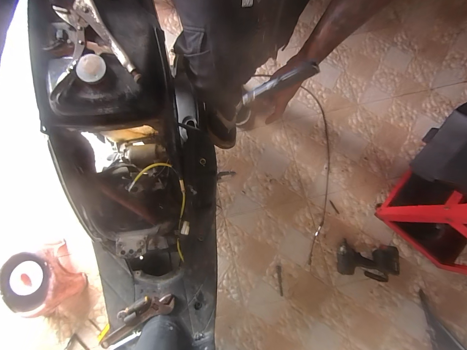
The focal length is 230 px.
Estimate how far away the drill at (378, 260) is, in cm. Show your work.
Opposite edges: (336, 256), (399, 258)
Real span ≈ 28.0 cm
Span in pixels = √((399 - 336)² + (258 - 256)²) = 63 px
Distance = focal length × real span / span in pixels = 230 × 28.0 / 63 = 102.2 cm
